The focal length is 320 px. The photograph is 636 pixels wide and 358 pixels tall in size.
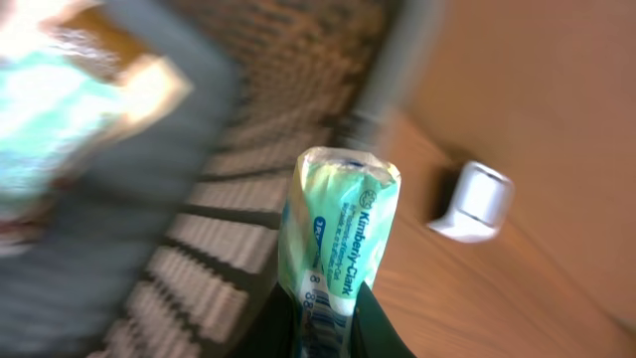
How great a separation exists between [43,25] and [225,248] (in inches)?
10.25

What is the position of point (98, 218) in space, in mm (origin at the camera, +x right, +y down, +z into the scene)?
(-214, 38, 311)

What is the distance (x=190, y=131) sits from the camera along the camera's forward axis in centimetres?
35.8

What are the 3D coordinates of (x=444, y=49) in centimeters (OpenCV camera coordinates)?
(17.6, -18.2, 44.8)

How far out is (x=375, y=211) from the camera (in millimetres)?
69

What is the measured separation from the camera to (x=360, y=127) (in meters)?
0.166

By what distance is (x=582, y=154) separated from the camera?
485mm

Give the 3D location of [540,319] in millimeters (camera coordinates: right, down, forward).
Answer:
(527, 334, 761)

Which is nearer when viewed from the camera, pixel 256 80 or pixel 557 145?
pixel 256 80

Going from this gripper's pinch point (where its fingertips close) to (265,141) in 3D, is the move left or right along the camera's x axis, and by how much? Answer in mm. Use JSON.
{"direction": "left", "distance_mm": 40}

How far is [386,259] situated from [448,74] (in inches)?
12.03

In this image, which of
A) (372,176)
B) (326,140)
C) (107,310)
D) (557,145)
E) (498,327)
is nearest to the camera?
(372,176)

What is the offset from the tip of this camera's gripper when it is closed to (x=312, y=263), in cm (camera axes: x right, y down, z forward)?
(0.0, -1.5, -2.2)

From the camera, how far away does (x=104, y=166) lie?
317 millimetres

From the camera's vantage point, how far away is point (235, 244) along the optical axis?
0.638 feet

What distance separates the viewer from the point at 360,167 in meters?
0.074

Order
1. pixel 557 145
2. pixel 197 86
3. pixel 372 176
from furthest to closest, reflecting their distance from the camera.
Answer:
1. pixel 557 145
2. pixel 197 86
3. pixel 372 176

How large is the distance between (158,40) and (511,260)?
78.6 centimetres

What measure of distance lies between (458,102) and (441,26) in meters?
0.138

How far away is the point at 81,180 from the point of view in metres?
0.307

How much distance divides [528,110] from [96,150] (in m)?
0.550

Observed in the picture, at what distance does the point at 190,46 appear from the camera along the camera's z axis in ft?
1.192

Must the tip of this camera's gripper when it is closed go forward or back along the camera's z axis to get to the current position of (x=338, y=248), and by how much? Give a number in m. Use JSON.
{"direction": "back", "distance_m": 0.024}

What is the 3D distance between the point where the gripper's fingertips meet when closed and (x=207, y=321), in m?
0.106

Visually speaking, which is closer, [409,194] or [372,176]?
[372,176]

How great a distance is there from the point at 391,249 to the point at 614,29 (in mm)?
392

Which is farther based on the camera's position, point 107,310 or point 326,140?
point 107,310
